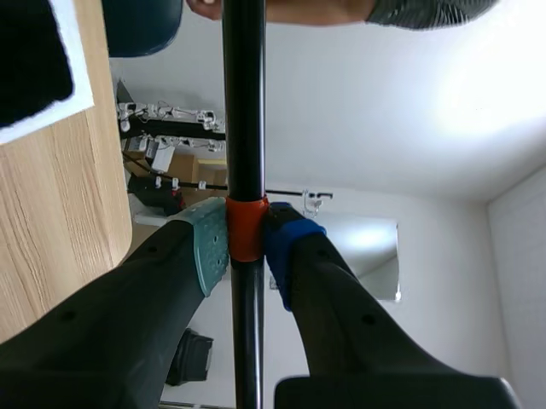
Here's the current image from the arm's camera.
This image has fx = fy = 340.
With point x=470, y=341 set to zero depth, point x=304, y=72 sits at -0.67m.
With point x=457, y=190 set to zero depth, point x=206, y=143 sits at -0.48m.
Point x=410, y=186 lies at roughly 2.43m from the camera.
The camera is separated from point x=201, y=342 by 2.11m.
